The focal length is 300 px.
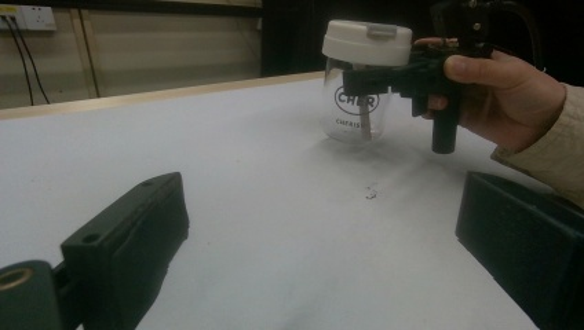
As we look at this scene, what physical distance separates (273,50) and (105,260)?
5.609ft

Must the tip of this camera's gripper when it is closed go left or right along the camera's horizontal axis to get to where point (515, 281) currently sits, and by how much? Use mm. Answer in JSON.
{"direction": "right", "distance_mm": 46}

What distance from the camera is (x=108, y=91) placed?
139.1cm

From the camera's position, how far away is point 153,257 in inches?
2.91

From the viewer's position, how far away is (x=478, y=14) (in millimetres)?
238

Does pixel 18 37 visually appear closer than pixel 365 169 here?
No

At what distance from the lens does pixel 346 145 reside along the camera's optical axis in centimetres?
35.8

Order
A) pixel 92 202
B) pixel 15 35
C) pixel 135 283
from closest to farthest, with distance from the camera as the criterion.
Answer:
pixel 135 283, pixel 92 202, pixel 15 35

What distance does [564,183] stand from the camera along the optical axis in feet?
0.91

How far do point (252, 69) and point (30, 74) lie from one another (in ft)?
3.67

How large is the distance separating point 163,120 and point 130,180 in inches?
5.11

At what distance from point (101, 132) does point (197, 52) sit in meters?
1.45

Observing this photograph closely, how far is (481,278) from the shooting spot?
202mm

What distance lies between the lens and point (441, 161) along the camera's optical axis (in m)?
0.35

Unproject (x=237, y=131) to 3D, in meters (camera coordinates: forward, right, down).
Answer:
(0.358, -0.065, -0.041)

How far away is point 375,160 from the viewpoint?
1.087 feet

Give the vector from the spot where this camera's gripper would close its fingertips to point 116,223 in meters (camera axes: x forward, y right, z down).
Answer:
(-0.050, -0.047, 0.005)

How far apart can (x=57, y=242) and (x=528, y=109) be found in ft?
1.22

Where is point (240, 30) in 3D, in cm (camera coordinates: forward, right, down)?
(171.2, -29.8, -77.3)

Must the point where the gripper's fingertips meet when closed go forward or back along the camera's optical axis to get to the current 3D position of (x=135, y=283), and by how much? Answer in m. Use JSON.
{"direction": "back", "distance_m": 0.047}

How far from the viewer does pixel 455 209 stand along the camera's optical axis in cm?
26.8

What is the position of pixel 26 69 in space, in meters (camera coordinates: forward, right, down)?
(1.116, -0.997, -0.361)

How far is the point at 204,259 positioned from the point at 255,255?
0.03 meters

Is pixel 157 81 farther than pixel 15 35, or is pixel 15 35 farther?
pixel 157 81

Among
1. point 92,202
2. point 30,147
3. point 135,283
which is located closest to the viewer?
point 135,283

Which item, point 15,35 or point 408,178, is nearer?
point 408,178

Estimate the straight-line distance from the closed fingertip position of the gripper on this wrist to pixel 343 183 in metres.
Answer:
0.18
